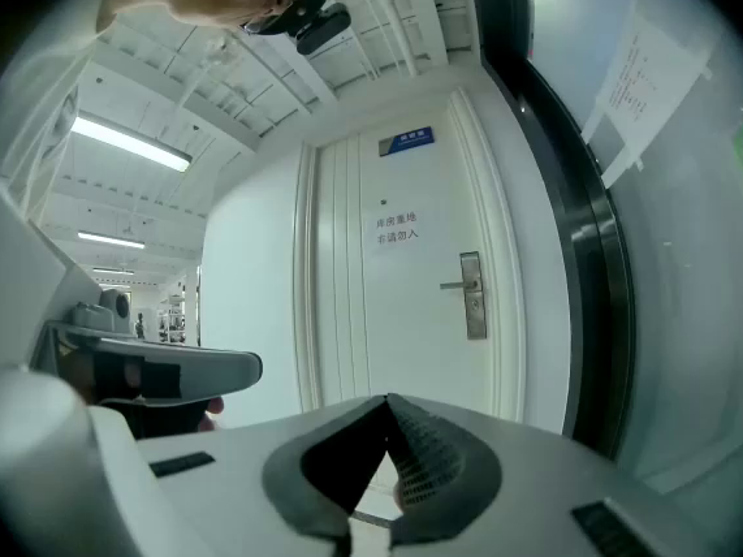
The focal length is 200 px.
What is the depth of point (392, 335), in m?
0.812
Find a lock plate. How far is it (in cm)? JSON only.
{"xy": [470, 296], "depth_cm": 70.8}
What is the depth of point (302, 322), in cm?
94.3
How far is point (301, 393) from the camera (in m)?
0.919
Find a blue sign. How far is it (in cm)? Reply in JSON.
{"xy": [404, 139], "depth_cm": 83.9}
